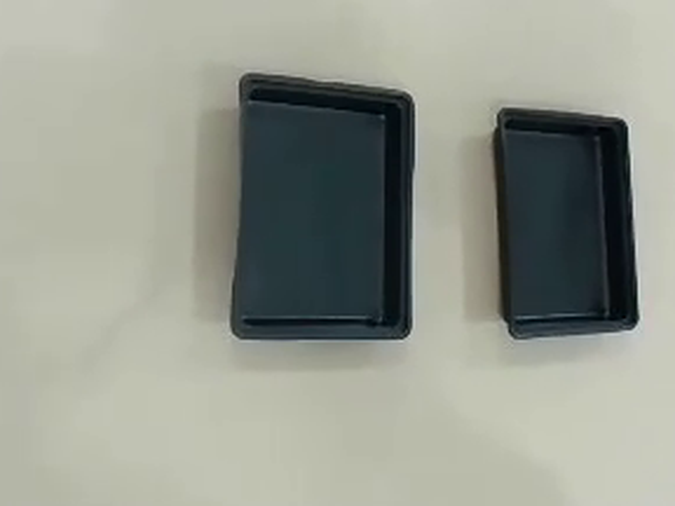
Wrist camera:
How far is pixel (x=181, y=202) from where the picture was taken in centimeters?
61 centimetres

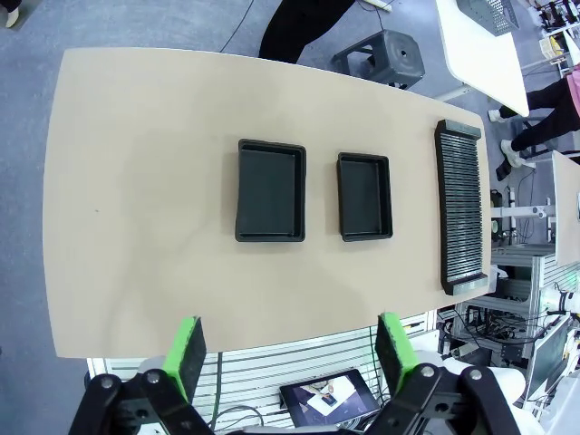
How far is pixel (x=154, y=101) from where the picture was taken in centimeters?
55 centimetres

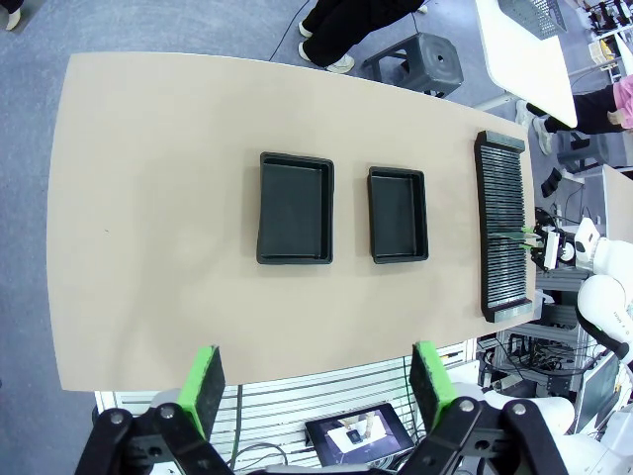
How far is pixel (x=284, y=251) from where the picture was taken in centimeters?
63 centimetres

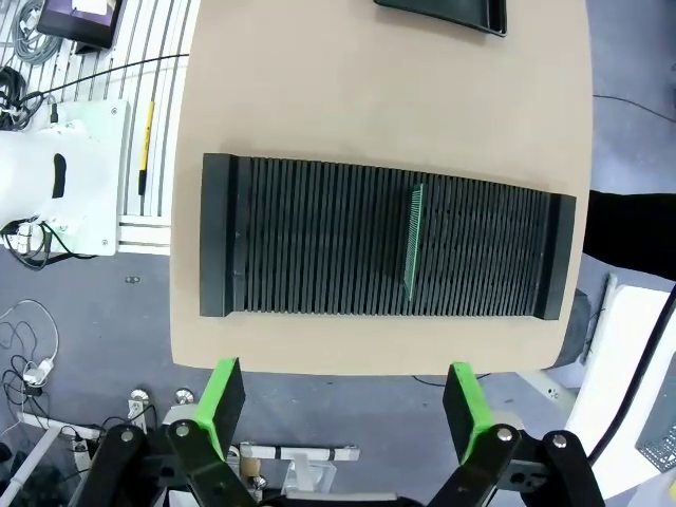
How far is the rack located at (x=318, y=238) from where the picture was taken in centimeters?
43 centimetres

